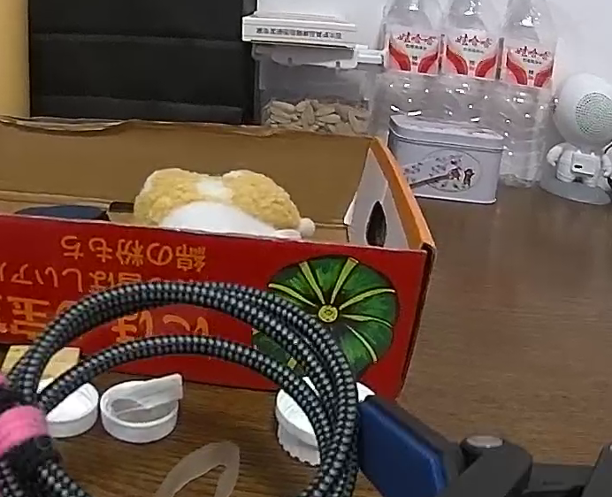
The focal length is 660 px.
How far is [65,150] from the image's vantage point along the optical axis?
467 millimetres

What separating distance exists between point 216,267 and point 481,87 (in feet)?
1.586

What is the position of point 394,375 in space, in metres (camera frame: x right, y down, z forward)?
(0.038, 0.053, 0.272)

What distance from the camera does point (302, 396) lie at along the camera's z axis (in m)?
0.152

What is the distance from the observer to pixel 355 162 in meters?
0.468

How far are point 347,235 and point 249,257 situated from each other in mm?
224

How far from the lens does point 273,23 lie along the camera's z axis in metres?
0.537

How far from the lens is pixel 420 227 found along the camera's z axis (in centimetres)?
27.4

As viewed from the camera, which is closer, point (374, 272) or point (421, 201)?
point (374, 272)

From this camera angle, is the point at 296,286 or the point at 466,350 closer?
the point at 296,286

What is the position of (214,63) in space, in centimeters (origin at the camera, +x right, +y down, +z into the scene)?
(-8.1, -17.1, 58.7)

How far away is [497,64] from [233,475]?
0.548m

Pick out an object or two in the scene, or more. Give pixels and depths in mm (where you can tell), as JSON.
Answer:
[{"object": "table", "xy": [609, 345], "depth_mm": 354}, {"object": "coiled cable", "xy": [194, 424]}]

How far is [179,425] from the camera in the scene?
24.8 centimetres

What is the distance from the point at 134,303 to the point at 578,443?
0.206 m

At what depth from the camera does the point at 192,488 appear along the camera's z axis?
0.215 meters

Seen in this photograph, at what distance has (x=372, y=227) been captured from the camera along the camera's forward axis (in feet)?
1.280

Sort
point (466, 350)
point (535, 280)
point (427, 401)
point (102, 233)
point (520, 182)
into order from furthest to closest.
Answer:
point (520, 182), point (535, 280), point (466, 350), point (427, 401), point (102, 233)
